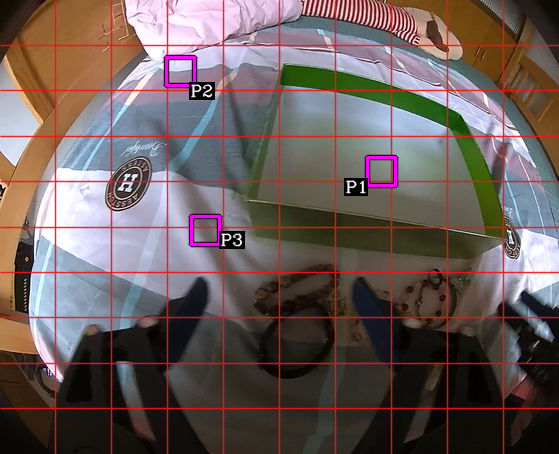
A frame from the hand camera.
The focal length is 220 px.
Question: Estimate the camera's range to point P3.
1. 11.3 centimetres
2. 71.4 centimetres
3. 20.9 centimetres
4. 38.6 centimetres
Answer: 3

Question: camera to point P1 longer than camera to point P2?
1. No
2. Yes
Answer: 1

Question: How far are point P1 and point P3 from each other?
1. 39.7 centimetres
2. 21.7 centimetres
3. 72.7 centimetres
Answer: 2

